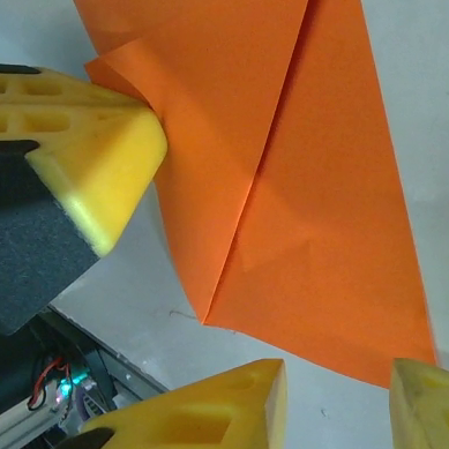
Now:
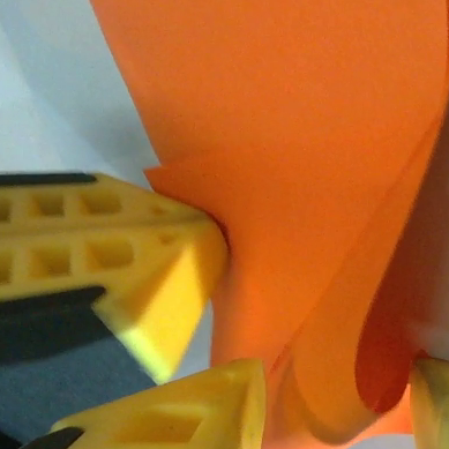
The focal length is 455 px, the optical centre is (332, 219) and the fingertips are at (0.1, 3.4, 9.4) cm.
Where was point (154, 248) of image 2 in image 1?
[89, 121]
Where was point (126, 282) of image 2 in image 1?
[60, 141]
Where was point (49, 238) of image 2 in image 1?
out of view
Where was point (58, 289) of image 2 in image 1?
out of view
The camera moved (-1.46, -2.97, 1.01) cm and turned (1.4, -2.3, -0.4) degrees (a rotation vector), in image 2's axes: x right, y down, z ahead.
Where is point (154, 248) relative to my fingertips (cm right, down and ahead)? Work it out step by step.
Match in image 1: (89, 121)
Lens distortion: small
Without the rotation = (89, 121) rotated by (-1.4, 2.3, 0.4) degrees = (114, 133)
Parallax in y = 133 - 248 = -115 px
Pixels from centre = 133 - 219 = -86 px
Depth = (focal length × move down - pixels from centre × move ahead) / parallax = (455 × (-2.97) - (-86) × 1.01) / (-115) = (-1351.35 - (-86.86)) / (-115) = -1264.49 / (-115) = 11.0 cm
Right of the camera = (x - centre x) × depth / focal length = (154 - 332) × 11.0 / 455 = -4.3 cm
Down from the camera = (y - centre y) × depth / focal length = (248 - 219) × 11.0 / 455 = 0.7 cm
Offset = (right, down, depth) - fingertips = (-4.3, 0.7, 11.0) - (0.1, 3.4, 9.4) = (-4.4, -2.7, 1.6) cm
Between the fingers? no
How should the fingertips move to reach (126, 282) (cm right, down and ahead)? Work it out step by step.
Match in image 1: (60, 141)
Lens distortion: small
Without the rotation = (60, 141) rotated by (-1.4, 2.3, 0.4) degrees = (86, 152)
Parallax in y = 152 - 282 = -130 px
Pixels from centre = 152 - 219 = -67 px
Depth = (focal length × move down - pixels from centre × move ahead) / parallax = (455 × (-2.97) - (-67) × 1.01) / (-130) = (-1351.35 - (-67.67)) / (-130) = -1283.68 / (-130) = 9.9 cm
Right of the camera = (x - centre x) × depth / focal length = (126 - 332) × 9.9 / 455 = -4.5 cm
Down from the camera = (y - centre y) × depth / focal length = (282 - 219) × 9.9 / 455 = 1.4 cm
Offset = (right, down, depth) - fingertips = (-4.5, 1.4, 9.9) - (0.1, 3.4, 9.4) = (-4.6, -2.0, 0.5) cm
Between the fingers? maybe
